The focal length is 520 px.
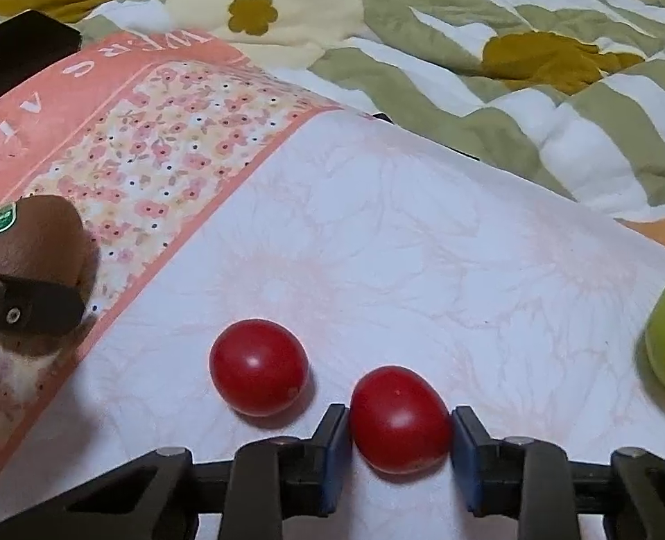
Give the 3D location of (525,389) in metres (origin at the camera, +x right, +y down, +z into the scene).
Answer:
(0.068, 0.042, 0.170)

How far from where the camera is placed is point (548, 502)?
70 millimetres

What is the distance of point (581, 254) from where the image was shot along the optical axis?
20.0 cm

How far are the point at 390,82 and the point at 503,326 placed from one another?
427mm

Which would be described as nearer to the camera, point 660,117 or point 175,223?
point 175,223

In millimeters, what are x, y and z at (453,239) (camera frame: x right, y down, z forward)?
(49, -13, 206)

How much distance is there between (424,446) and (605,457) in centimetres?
7.1

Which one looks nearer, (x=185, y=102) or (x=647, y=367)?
(x=647, y=367)

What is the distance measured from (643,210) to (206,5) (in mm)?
589

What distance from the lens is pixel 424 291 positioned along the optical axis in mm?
194

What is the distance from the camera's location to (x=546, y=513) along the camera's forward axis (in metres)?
0.067

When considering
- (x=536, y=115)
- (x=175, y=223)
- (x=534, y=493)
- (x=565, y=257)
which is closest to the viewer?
(x=534, y=493)

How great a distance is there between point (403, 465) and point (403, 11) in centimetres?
61.0

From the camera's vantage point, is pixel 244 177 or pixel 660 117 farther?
pixel 660 117

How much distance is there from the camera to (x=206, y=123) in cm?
25.3

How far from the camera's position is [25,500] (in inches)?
6.09

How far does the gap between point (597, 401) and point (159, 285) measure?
0.572ft

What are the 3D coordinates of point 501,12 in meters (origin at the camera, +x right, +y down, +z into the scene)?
(0.216, -0.353, 0.612)

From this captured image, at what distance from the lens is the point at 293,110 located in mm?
254

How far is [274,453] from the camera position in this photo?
96 millimetres

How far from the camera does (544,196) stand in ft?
0.759

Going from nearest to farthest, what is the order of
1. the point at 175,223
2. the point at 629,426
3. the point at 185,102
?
the point at 629,426
the point at 175,223
the point at 185,102

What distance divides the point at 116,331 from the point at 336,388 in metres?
0.091
